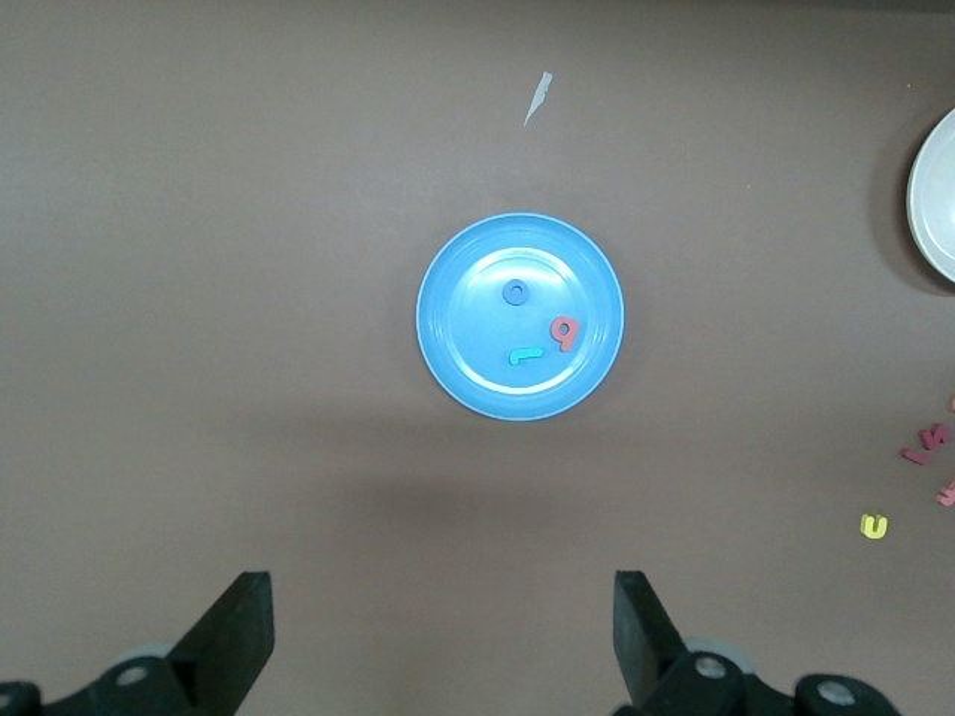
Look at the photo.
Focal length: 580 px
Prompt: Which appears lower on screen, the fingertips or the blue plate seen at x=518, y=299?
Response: In the picture, the fingertips appear lower than the blue plate seen at x=518, y=299.

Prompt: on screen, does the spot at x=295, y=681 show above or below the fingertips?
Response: In the image, the spot at x=295, y=681 is below the fingertips.

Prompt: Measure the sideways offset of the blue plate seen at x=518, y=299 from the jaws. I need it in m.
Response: Around 0.045 m right.

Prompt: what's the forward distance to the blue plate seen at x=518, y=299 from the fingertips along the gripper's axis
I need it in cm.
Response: Roughly 41.2 cm ahead of the tips.

